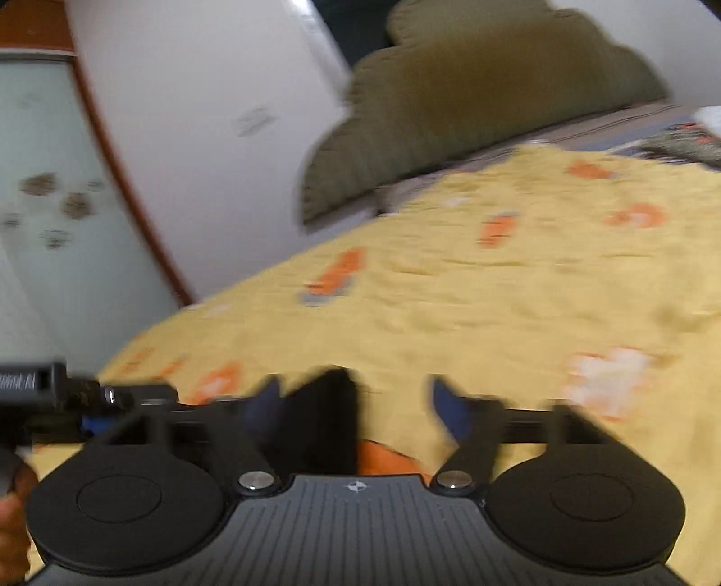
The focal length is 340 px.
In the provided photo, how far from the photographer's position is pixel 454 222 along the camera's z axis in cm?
51.1

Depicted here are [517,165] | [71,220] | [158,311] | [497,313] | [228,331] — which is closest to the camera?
[497,313]

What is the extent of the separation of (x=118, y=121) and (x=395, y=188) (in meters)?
1.43

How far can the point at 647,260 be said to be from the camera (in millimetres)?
223

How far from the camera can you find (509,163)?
72.6 cm

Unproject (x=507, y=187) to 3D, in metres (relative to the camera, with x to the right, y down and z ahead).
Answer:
(0.273, -0.214, 0.553)

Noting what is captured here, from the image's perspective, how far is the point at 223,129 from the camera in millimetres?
1261

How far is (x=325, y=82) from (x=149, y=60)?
922 mm

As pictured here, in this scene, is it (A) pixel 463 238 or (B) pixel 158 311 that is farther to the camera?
(B) pixel 158 311

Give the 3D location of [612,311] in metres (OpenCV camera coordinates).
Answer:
(0.192, 0.005, 0.206)

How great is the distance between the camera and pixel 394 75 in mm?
1115

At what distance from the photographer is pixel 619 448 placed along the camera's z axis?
57 millimetres

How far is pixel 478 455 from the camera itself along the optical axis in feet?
0.22

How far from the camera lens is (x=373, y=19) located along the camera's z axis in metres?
1.09

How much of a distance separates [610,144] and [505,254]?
2.448ft

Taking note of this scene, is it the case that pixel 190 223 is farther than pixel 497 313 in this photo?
Yes

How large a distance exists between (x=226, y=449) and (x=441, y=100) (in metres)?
1.41

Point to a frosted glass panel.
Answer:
[54, 217]
